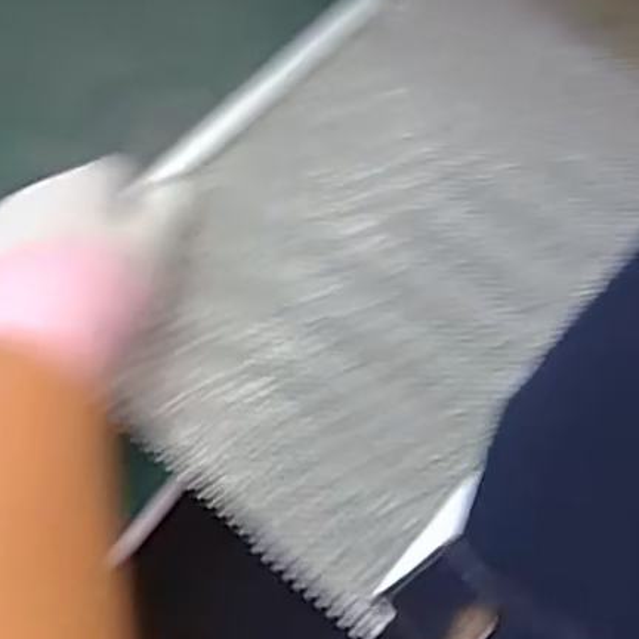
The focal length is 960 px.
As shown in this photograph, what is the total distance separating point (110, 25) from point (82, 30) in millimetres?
16

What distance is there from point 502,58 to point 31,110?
0.259m

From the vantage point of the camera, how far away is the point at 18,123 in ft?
1.762

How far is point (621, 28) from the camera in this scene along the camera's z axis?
1.535 feet

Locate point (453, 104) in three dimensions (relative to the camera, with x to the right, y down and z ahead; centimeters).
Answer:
(6.7, -10.7, 47.1)

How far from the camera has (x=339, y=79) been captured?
47.7 centimetres

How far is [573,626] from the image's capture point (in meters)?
0.226

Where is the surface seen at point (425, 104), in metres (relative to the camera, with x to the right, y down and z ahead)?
(0.053, -0.108, 0.474)

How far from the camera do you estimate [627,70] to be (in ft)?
1.519

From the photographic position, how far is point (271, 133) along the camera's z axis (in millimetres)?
467

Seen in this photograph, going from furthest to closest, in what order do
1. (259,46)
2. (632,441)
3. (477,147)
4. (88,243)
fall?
(259,46)
(477,147)
(88,243)
(632,441)

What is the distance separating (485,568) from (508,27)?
1.013ft

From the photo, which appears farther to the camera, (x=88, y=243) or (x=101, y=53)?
(x=101, y=53)

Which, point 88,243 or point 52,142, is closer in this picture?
point 88,243

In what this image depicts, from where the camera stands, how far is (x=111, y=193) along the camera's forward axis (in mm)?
403

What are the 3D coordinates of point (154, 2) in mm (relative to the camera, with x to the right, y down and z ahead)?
(-92, -178, 533)

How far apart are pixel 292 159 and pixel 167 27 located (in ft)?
0.424

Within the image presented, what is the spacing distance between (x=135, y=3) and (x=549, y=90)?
23.4 cm

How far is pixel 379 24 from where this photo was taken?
1.571 ft

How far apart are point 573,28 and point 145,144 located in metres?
0.240

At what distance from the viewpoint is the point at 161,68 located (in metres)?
0.532

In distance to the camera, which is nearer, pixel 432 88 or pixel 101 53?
pixel 432 88

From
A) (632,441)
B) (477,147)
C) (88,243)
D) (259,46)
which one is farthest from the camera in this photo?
(259,46)
